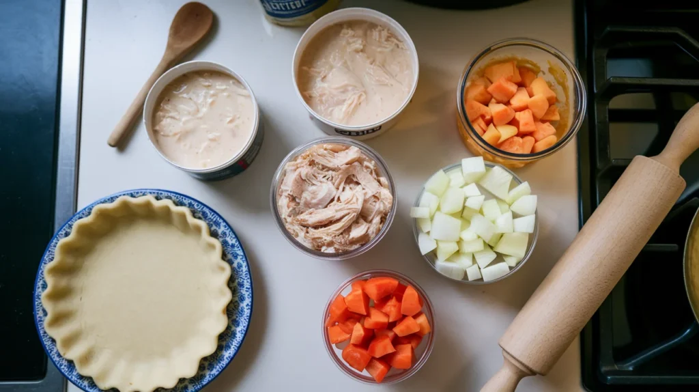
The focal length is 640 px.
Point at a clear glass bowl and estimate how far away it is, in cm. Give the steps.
Pixel: (550, 72)
Opposite edges: (462, 137), (574, 65)
Span in the image = √((574 − 462)² + (137 − 65)²) = 133 px
Actual span ≈ 13.3 cm
Distance from the camera = focal length × actual span / span in the image = 640 × 13.3 / 133 = 64.0 cm
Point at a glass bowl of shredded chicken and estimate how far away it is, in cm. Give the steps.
Pixel: (332, 199)
Opposite edges: (272, 184), (394, 211)
Span in the image = √((394 − 272)² + (211 − 184)²) = 125 px
Actual span ≈ 11.6 cm
Distance from the camera = focal length × actual span / span in the image = 640 × 11.6 / 125 = 59.4 cm
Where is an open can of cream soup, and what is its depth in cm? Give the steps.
Pixel: (323, 34)
Opposite edges: (347, 9), (362, 139)
Span in the image = √((362 − 347)² + (139 − 9)²) = 131 px
Actual span ≈ 12.7 cm
Distance from the camera = focal length × actual span / span in the image = 640 × 12.7 / 131 = 62.0 cm
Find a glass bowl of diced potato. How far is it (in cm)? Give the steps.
Pixel: (476, 222)
Opposite edges: (417, 197), (533, 246)
Span in the image = √((533 − 417)² + (246 − 197)²) = 126 px
Actual span ≈ 12.1 cm
Distance from the camera = focal length × actual span / span in the image = 640 × 12.1 / 126 = 61.5 cm
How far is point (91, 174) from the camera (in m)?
0.675
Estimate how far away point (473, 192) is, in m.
0.613
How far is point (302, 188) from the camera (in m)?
0.602
